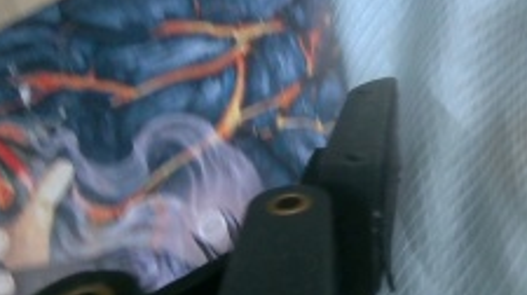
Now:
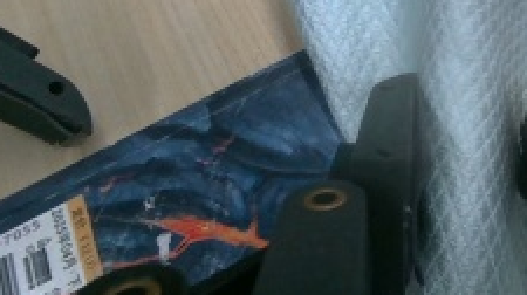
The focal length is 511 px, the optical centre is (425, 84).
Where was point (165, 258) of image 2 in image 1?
[28, 105]
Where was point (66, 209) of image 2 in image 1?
out of view
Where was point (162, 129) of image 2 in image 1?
[22, 23]
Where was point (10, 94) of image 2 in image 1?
out of view
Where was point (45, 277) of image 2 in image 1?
out of view
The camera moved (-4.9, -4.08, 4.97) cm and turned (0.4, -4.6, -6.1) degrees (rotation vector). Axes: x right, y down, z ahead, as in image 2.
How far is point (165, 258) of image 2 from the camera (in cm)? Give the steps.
Same point in image 1: (28, 105)
Lens distortion: small
Corrected for the turn = (28, 105) rotated by (-0.4, 4.6, 6.1) degrees = (90, 69)
Parallax in y = 69 - 258 = -189 px
Pixels from centre = 69 - 84 = -15 px
Depth = (focal length · move down - pixels from centre · move ahead) / parallax = (511 · (-4.08) - (-15) · 4.97) / (-189) = (-2084.88 - (-74.55)) / (-189) = -2010.33 / (-189) = 10.6 cm
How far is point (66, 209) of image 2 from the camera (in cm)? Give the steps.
Same point in image 1: out of view, so can't triangulate
Depth ≈ 10.9 cm
